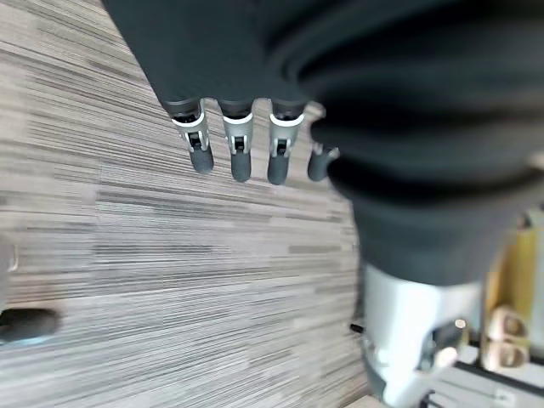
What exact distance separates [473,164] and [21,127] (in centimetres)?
65.1

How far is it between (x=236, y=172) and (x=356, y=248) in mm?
1054

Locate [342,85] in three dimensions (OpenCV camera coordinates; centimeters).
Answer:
(1.4, -2.9, 5.8)

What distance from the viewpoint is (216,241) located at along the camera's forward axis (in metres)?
0.72

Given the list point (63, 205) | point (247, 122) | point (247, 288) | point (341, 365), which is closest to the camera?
point (247, 122)

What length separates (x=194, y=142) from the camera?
0.449 ft

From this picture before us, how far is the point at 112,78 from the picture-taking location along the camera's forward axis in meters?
0.54

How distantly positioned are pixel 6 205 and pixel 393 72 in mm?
632

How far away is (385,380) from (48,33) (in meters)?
0.71

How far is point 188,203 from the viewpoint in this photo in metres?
0.66

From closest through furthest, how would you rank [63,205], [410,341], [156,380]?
[410,341] < [63,205] < [156,380]

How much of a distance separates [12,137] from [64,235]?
18.7 cm

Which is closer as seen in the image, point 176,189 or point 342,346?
point 176,189

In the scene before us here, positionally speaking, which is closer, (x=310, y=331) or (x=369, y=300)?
(x=369, y=300)

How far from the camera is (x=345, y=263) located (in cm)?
109.7

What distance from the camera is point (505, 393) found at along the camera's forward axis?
1346 mm

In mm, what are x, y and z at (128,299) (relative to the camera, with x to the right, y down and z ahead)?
(-328, 176, 586)

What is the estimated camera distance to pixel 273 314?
85.9 centimetres

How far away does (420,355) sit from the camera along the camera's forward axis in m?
0.11

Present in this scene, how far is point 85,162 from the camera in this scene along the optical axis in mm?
519

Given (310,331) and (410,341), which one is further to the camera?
(310,331)

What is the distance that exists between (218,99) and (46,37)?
24.60 inches

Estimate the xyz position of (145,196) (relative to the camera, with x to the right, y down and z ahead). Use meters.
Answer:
(-0.296, -0.052, 0.594)
